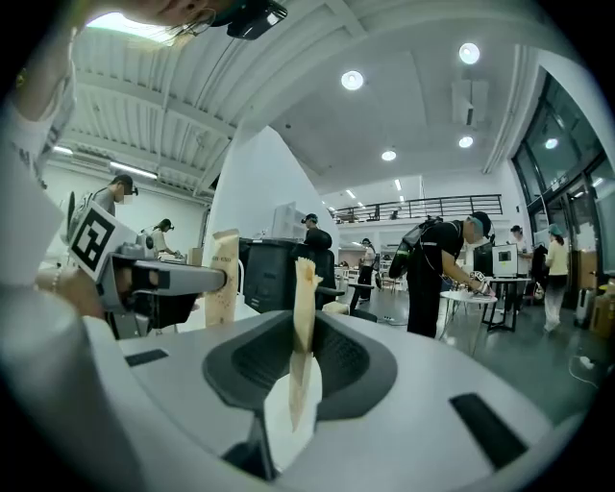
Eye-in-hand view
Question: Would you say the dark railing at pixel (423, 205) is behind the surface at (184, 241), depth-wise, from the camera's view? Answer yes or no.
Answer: Yes.

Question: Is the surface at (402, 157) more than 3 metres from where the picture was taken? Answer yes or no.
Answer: Yes.

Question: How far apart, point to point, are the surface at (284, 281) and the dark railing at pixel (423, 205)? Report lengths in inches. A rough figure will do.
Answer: I'd say 246 inches.

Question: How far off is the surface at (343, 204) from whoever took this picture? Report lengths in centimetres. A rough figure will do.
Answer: 808 centimetres or so.

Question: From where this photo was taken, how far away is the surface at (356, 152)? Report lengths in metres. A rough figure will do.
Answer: 5.34 metres, roughly.

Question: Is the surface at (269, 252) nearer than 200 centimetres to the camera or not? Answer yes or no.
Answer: Yes.

